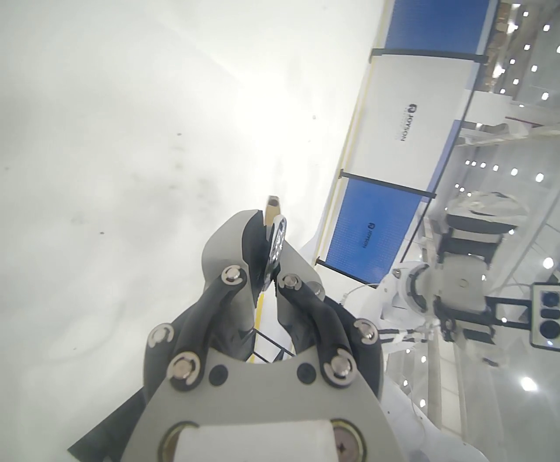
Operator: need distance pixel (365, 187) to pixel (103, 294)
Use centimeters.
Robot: 303.6 centimeters
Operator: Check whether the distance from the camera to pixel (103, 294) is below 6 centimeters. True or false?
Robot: false
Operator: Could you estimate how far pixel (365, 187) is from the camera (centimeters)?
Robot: 278.2 centimeters
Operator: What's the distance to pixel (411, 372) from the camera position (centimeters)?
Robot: 450.0 centimeters
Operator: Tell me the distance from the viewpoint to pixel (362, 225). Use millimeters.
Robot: 2967 millimeters
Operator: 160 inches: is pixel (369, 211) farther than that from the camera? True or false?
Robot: false
